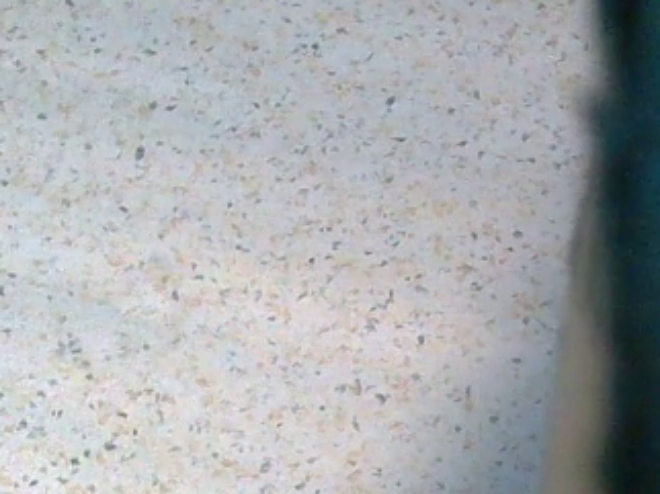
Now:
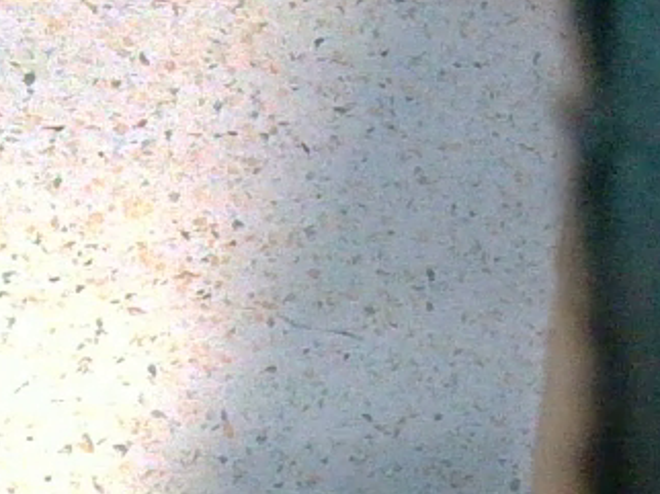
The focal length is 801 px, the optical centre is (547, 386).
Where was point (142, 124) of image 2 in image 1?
[463, 143]
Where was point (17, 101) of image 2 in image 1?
[378, 116]
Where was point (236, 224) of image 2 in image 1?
[517, 234]
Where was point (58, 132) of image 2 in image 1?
[400, 142]
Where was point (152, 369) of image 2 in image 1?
[421, 339]
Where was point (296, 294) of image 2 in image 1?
[553, 301]
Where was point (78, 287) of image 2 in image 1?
[383, 263]
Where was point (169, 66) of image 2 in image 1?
[494, 102]
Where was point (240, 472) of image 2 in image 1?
[469, 443]
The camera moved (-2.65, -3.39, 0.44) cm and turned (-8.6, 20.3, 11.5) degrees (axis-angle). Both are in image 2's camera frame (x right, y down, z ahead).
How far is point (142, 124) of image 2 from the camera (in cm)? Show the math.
Match in image 1: (463, 143)
Lens distortion: small
With the camera's turn undone = (463, 143) rotated by (8.6, -20.3, -11.5) degrees = (64, 22)
Shift in y = 22 - 124 = -102 px
Pixels from centre = 22 - 386 = -364 px
Depth = (focal length · move down - pixels from centre · move ahead) / shift = (801 · (-3.39) - (-364) · 0.44) / (-102) = (-2715.39 - (-160.16)) / (-102) = -2555.23 / (-102) = 25.1 cm
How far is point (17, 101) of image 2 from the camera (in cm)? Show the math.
Match in image 1: (378, 116)
Lens distortion: too large to triangulate
Depth ≈ 24.1 cm
